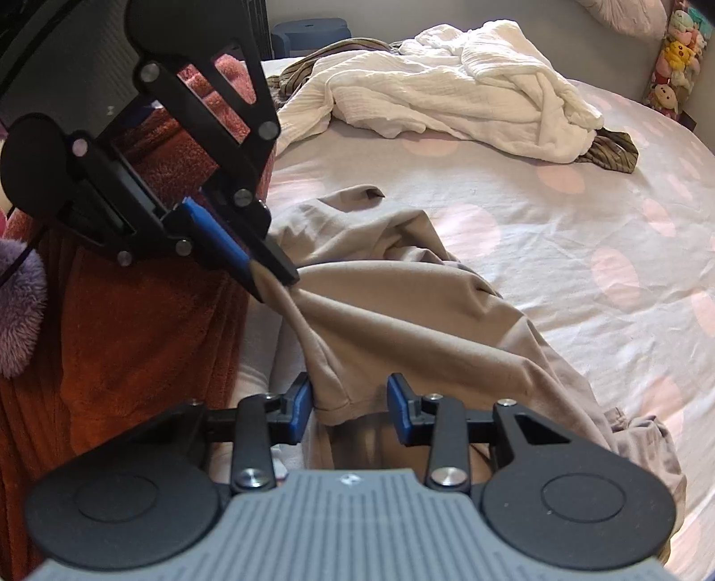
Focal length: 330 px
Between the spot at 140,406 and the spot at 443,159, the nearer to the camera turns out to be the spot at 140,406.
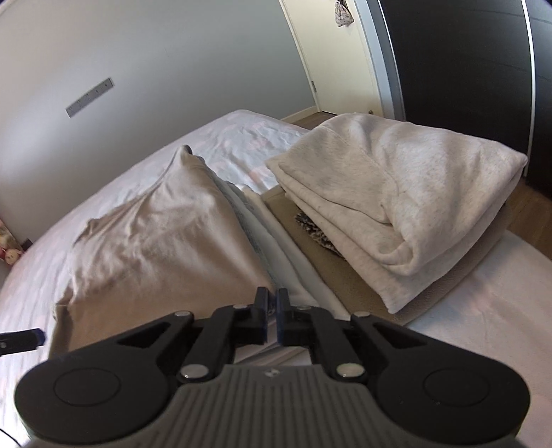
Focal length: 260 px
Between the spot at 404,394 and the spot at 350,181, the nearer to the camera turns out to be the spot at 404,394.
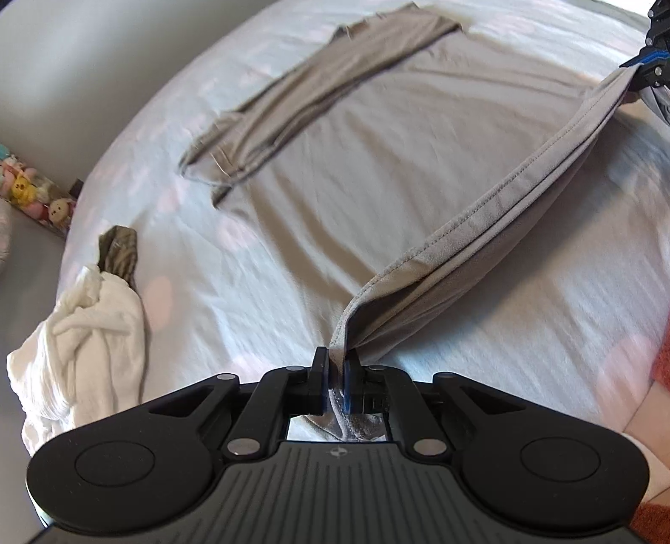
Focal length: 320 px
Between the spot at 380,138 and the spot at 204,116, the nearer to the camera turns out to be the spot at 380,138.
